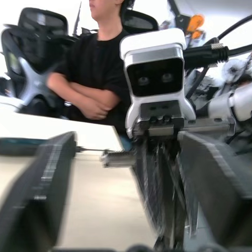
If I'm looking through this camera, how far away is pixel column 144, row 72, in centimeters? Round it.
~16 centimeters
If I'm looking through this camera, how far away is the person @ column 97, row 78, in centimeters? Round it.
~91 centimeters
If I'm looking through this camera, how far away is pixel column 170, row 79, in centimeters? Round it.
~17 centimeters
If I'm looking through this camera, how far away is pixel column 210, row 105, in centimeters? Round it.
~36 centimeters
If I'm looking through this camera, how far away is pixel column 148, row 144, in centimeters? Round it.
~17 centimeters
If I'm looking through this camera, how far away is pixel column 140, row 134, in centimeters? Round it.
~17 centimeters
